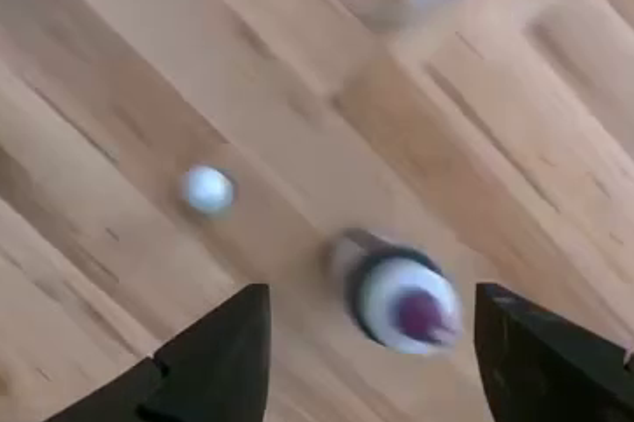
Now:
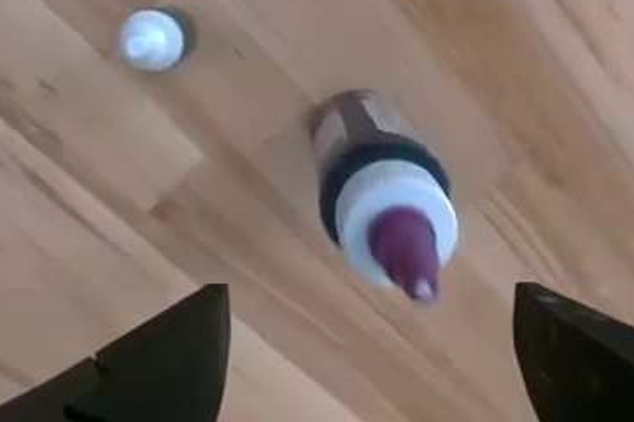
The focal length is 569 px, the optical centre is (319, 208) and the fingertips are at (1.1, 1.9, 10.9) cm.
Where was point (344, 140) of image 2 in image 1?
[360, 254]
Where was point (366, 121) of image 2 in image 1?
[376, 240]
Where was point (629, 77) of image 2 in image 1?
[566, 207]
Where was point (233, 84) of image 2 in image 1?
[260, 226]
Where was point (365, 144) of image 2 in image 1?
[379, 250]
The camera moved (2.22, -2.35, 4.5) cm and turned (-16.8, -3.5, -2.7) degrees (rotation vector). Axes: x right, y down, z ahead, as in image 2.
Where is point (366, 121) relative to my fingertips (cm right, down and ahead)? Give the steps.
In image 1: (376, 240)
Lens distortion: small
With the camera's turn undone = (376, 240) rotated by (16.8, 3.5, 2.7) degrees = (416, 74)
Parallax in x = 416 − 366 = 50 px
Pixels from centre = 416 − 319 = 97 px
Depth = (focal length × move right − pixels from centre × move ahead) ÷ parallax = (569 × 2.22 − 97 × 4.5) ÷ 50 = (1263.18 − 436.5) ÷ 50 = 826.68 ÷ 50 = 16.5 cm
Right of the camera = (x − centre x) × depth ÷ focal length = (366 − 319) × 16.5 ÷ 569 = 1.4 cm
Down from the camera = (y − centre y) × depth ÷ focal length = (121 − 208) × 16.5 ÷ 569 = -2.5 cm
From the fingertips = (right, down, depth) − fingertips = (1.4, -2.5, 16.5) − (1.1, 1.9, 10.9) = (0.3, -4.4, 5.6) cm
Between the fingers? no
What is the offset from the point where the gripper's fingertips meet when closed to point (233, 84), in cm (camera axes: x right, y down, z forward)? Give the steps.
In image 1: (260, 226)
Lens distortion: small
With the camera's turn undone = (260, 226) rotated by (16.8, 3.5, 2.7) degrees = (297, 54)
Parallax in x = 297 − 233 = 64 px
Pixels from centre = 297 − 319 = -22 px
Depth = (focal length × move right − pixels from centre × move ahead) ÷ parallax = (569 × 2.22 − (-22) × 4.5) ÷ 64 = (1263.18 − (-99)) ÷ 64 = 1362.18 ÷ 64 = 21.3 cm
Right of the camera = (x − centre x) × depth ÷ focal length = (233 − 319) × 21.3 ÷ 569 = -3.2 cm
Down from the camera = (y − centre y) × depth ÷ focal length = (84 − 208) × 21.3 ÷ 569 = -4.6 cm
From the fingertips = (right, down, depth) − fingertips = (-3.2, -4.6, 21.3) − (1.1, 1.9, 10.9) = (-4.3, -6.5, 10.4) cm
Between the fingers? no
